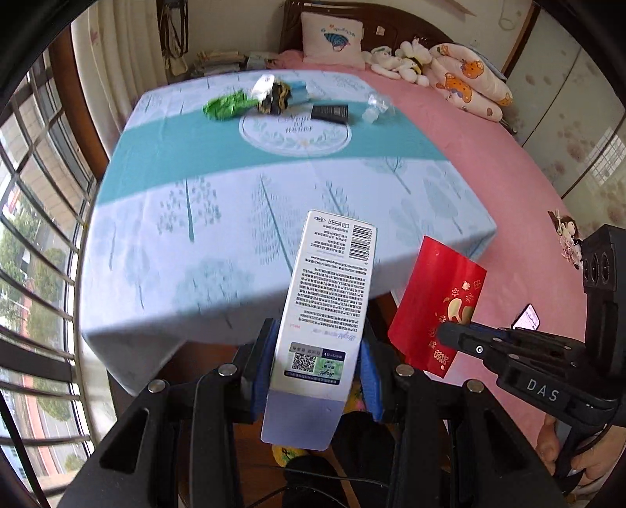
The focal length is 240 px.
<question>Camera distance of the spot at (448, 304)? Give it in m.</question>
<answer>0.157</answer>
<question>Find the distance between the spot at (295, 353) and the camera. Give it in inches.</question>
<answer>3.8</answer>
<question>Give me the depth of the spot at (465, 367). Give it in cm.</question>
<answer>41.7</answer>
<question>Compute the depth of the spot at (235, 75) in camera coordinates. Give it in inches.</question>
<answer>19.4</answer>
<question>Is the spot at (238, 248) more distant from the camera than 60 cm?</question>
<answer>no</answer>
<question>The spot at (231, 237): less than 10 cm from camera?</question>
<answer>no</answer>
